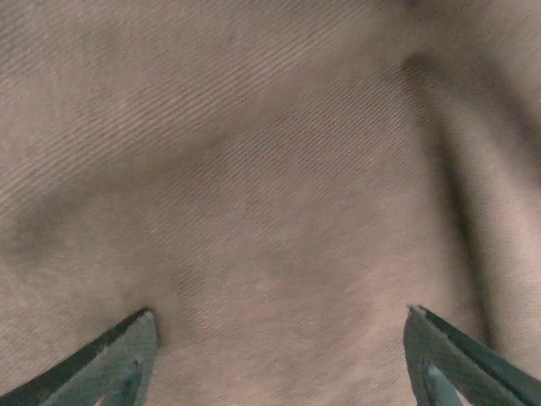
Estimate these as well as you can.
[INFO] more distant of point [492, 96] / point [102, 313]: Point [492, 96]
